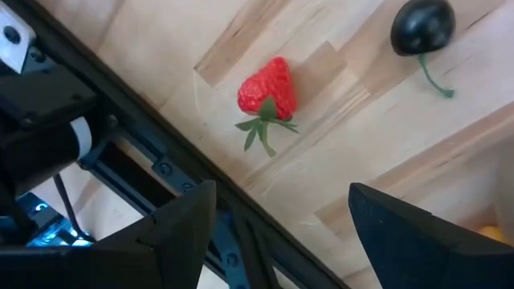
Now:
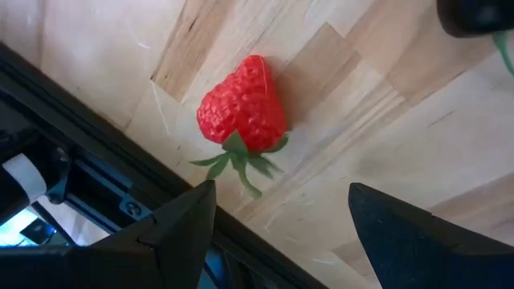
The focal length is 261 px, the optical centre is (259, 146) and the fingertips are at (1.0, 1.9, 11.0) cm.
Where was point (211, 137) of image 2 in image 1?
[251, 107]
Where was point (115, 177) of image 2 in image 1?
[152, 142]
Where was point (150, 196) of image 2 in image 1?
[181, 159]
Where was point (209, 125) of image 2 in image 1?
[250, 98]
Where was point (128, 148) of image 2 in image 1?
[162, 122]
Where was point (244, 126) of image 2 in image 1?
[276, 99]
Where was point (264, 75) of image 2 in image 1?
[286, 69]
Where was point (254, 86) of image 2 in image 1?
[281, 76]
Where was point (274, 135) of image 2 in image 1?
[291, 108]
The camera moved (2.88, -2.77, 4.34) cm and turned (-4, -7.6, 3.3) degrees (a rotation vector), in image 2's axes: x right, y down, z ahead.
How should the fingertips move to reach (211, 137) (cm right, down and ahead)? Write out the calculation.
Match in image 1: (251, 107)
Lens distortion: small
Corrected for the turn = (251, 107) rotated by (4, 7.6, -3.3) degrees = (283, 87)
Disparity in x = 283 − 211 = 72 px
Pixels from centre = 283 − 259 = 24 px
Depth = (focal length × move right − pixels from centre × move ahead) / disparity = (261 × 2.88 − 24 × 4.34) / 72 = (751.68 − 104.16) / 72 = 647.52 / 72 = 9.0 cm
Right of the camera = (x − centre x) × depth / focal length = (211 − 259) × 9.0 / 261 = -1.7 cm
Down from the camera = (y − centre y) × depth / focal length = (137 − 146) × 9.0 / 261 = -0.3 cm
From the fingertips = (right, down, depth) − fingertips = (-1.7, -0.3, 9.0) − (1.0, 1.9, 11.0) = (-2.7, -2.2, -2.0) cm
Would the fingertips close on that exact spot? no
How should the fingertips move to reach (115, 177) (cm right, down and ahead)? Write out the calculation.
Match in image 1: (152, 142)
Lens distortion: small
Corrected for the turn = (152, 142) rotated by (4, 7.6, -3.3) degrees = (190, 129)
Disparity in x = 190 − 115 = 75 px
Pixels from centre = 190 − 259 = -69 px
Depth = (focal length × move right − pixels from centre × move ahead) / disparity = (261 × 2.88 − (-69) × 4.34) / 75 = (751.68 − (-299.46)) / 75 = 1051.14 / 75 = 14.0 cm
Right of the camera = (x − centre x) × depth / focal length = (115 − 259) × 14.0 / 261 = -7.7 cm
Down from the camera = (y − centre y) × depth / focal length = (177 − 146) × 14.0 / 261 = 1.7 cm
From the fingertips = (right, down, depth) − fingertips = (-7.7, 1.7, 14.0) − (1.0, 1.9, 11.0) = (-8.7, -0.2, 3.0) cm
Would the fingertips close on that exact spot? no
